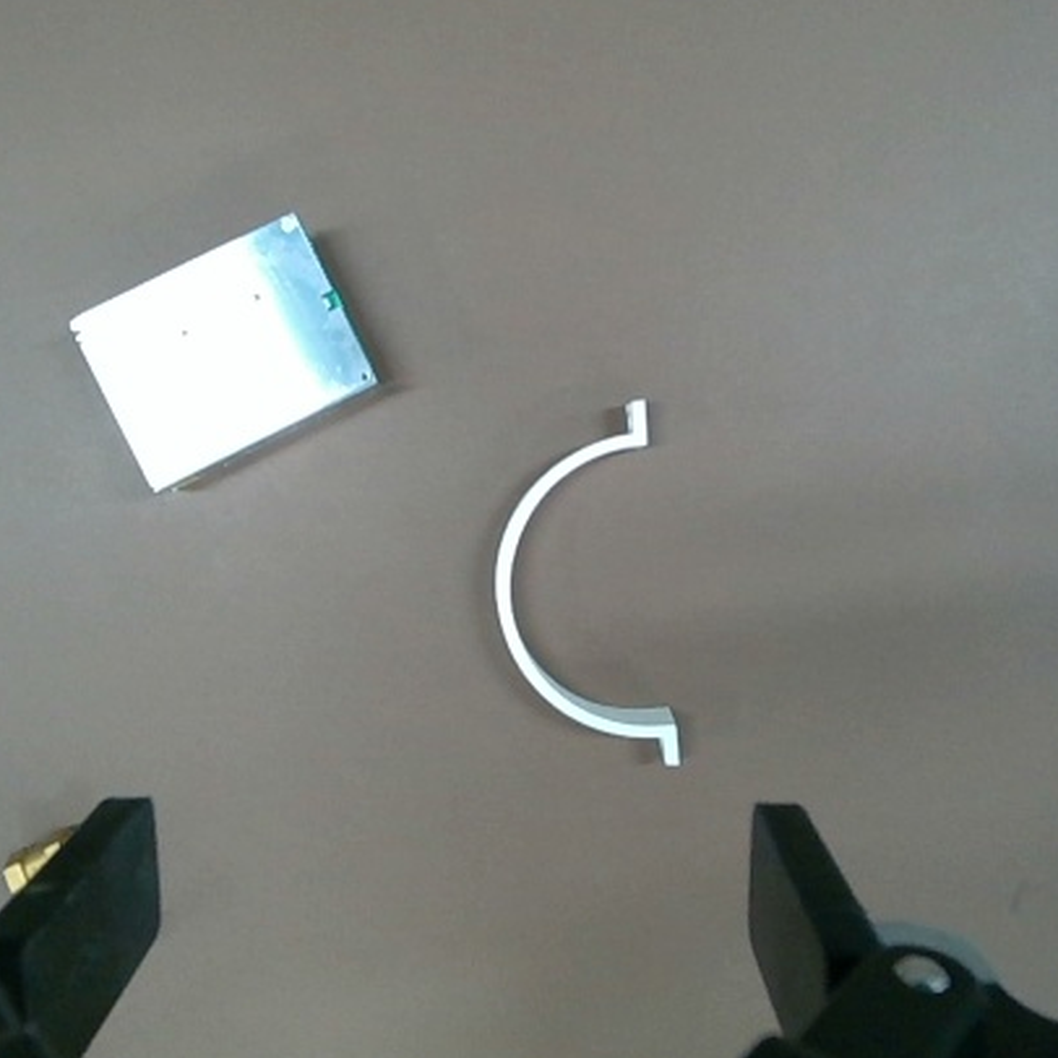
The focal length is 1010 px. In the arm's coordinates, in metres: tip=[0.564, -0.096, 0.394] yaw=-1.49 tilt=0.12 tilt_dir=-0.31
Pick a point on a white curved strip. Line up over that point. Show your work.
White curved strip: pixel (639, 725)
Going straight down, the gripper lands at: (469, 602)
Error right in the picture ~ 0.092 m
Error up in the picture ~ -0.067 m
Picture right, in the arm's axes = (cos(yaw), sin(yaw)) = (cos(-1.49), sin(-1.49)) = (0.081, -0.997)
Picture up, in the arm's axes = (-sin(yaw), cos(yaw)) = (0.997, 0.081)
Move = error right * picture right + error up * picture up = 0.092 * (0.081, -0.997) + (-0.067) * (0.997, 0.081) = (-0.059, -0.097) m
Target = tip + move = (0.564, -0.096) + (-0.059, -0.097) = (0.505, -0.193) m
Length of the move = sqrt((-0.059)**2 + (-0.097)**2) = 0.114 m
Lined up already (within 0.02 m)? 0.114 >= 0.02, so no
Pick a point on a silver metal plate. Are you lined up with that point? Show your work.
Silver metal plate: pixel (233, 347)
Going straight down, the gripper lands at: (469, 602)
Error right in the picture ~ -0.120 m
Error up in the picture ~ 0.138 m
Picture right, in the arm's axes = (cos(yaw), sin(yaw)) = (cos(-1.49), sin(-1.49)) = (0.081, -0.997)
Picture up, in the arm's axes = (-sin(yaw), cos(yaw)) = (0.997, 0.081)
Move = error right * picture right + error up * picture up = -0.120 * (0.081, -0.997) + 0.138 * (0.997, 0.081) = (0.128, 0.131) m
Target = tip + move = (0.564, -0.096) + (0.128, 0.131) = (0.692, 0.035) m
Length of the move = sqrt(0.128**2 + 0.131**2) = 0.183 m
Lined up (within 0.02 m)? 0.183 >= 0.02, so no
